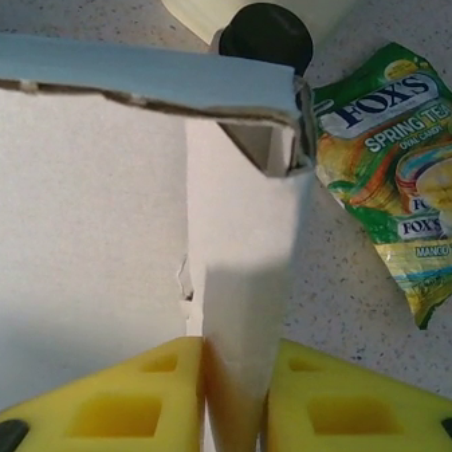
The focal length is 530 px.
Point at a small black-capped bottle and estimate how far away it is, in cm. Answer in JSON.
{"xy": [267, 34], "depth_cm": 24.2}
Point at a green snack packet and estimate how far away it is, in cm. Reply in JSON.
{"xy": [443, 205], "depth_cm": 31.3}
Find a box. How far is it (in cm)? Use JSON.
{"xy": [14, 221], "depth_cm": 12.7}
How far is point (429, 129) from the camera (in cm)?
33.9
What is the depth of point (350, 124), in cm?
34.1
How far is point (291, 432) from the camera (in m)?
0.061
